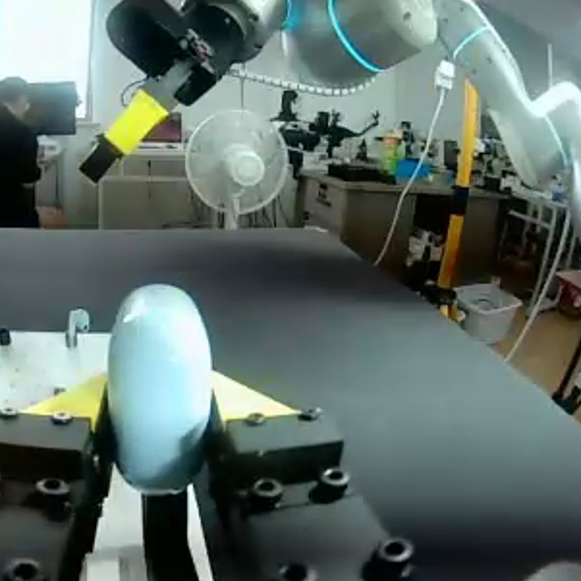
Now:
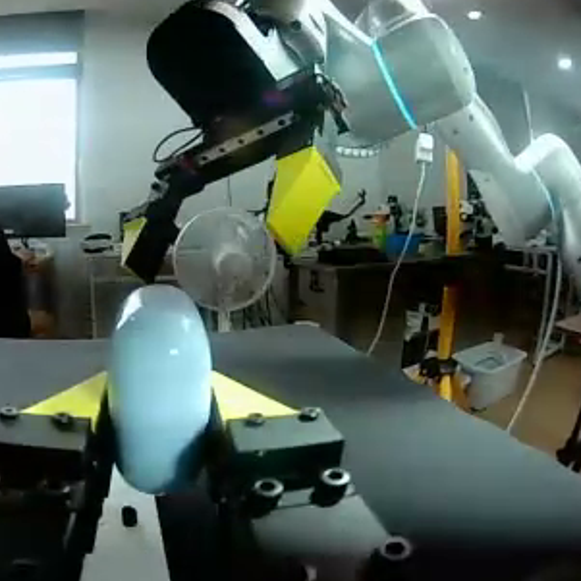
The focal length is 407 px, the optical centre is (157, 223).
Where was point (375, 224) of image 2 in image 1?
[386, 146]
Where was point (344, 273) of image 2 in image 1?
[352, 190]
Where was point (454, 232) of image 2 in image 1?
[466, 166]
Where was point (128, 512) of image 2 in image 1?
hidden
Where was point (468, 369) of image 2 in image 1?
[464, 306]
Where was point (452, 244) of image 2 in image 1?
[462, 176]
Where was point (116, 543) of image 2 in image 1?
hidden
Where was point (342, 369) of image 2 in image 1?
[350, 276]
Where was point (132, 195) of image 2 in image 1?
hidden
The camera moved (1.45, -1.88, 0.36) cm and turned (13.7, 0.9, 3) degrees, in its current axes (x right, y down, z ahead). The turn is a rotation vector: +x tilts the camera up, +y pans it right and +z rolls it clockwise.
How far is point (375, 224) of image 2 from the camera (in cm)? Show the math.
Same point in image 1: (386, 146)
Lens distortion: too large to triangulate
Estimated depth ≈ 162.1 cm
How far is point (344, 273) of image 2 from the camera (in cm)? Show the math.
Same point in image 1: (352, 190)
Lens distortion: too large to triangulate
Estimated depth ≈ 140.2 cm
